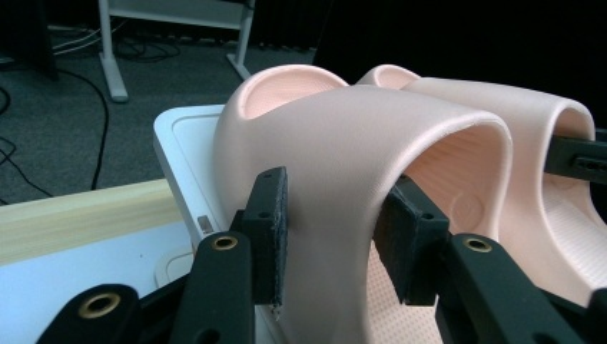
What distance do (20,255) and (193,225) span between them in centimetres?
25.3

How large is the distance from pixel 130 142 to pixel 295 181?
141.5 cm

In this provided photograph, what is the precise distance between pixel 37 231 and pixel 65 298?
9.0cm

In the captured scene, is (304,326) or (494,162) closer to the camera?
(304,326)

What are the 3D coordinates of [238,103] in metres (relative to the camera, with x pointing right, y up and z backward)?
(-0.035, 0.037, -0.168)

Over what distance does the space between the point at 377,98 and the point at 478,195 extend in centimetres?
7.7

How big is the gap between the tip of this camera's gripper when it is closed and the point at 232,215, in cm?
4.3

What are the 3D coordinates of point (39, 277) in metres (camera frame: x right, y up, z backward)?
(-0.217, -0.086, -0.253)

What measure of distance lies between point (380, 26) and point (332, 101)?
1.454 meters

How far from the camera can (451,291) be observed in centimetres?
6.8

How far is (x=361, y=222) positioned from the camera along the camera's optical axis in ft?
0.270

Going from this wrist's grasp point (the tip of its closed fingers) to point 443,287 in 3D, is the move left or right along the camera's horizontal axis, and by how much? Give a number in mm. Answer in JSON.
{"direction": "right", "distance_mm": 22}

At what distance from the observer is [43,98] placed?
1327 mm

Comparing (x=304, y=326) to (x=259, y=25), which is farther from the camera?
(x=259, y=25)

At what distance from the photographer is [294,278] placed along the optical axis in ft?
0.319

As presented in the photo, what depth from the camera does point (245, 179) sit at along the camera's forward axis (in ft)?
0.421

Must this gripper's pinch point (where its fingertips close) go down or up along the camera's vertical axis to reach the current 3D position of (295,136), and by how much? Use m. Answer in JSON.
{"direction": "up", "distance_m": 0.020}

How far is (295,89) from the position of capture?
20.1 cm

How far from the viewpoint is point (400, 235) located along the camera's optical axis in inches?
3.13

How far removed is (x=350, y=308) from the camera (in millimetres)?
86

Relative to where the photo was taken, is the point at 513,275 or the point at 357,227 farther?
the point at 357,227

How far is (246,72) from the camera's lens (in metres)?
1.962

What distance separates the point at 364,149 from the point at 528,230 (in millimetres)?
130

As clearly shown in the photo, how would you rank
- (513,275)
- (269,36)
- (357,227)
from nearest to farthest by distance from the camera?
(513,275), (357,227), (269,36)

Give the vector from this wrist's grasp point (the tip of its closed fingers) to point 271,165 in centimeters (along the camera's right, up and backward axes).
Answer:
(-2.2, 1.0, -0.3)

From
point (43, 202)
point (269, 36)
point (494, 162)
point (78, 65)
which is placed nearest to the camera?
point (494, 162)

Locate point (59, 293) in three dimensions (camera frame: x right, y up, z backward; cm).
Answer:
(-19.8, -9.8, -25.0)
